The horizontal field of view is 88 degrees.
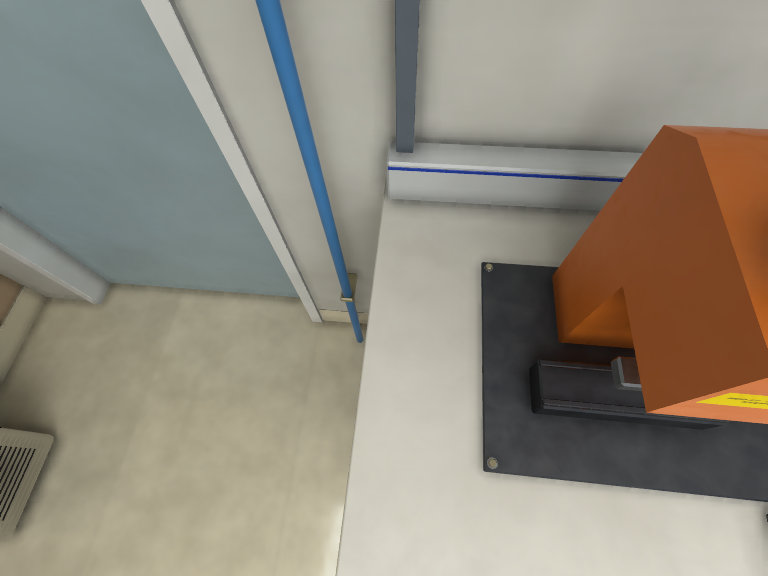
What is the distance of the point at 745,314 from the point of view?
28.2 cm

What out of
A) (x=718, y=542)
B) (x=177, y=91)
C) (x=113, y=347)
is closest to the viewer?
(x=718, y=542)

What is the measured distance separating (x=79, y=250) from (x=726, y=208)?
178.4cm

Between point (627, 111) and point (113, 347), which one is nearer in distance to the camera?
point (627, 111)

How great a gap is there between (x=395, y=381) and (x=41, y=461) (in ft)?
4.819

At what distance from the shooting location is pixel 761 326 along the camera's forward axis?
10.60 inches

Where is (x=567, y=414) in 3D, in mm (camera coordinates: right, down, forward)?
(261, 180, 563)

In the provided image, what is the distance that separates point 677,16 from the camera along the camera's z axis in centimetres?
49.5

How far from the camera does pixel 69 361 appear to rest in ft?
5.077

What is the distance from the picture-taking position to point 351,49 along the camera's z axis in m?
0.575

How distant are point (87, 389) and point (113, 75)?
1.240 metres

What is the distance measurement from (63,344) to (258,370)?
0.810 metres

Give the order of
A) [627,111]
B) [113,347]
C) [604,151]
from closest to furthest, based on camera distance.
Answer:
[627,111] < [604,151] < [113,347]

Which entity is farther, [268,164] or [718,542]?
[268,164]

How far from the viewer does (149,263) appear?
1.480 metres

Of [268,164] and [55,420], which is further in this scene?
[55,420]

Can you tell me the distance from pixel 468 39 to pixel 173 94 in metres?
0.583

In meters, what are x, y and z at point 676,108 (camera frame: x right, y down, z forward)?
(0.449, -0.275, 0.607)

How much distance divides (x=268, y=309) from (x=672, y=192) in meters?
1.460

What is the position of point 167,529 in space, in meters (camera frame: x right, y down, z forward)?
(-0.702, 0.783, 1.283)

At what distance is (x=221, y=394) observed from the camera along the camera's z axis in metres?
1.470

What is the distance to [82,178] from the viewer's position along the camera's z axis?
1.054 metres

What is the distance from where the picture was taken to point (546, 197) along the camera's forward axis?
0.727 metres
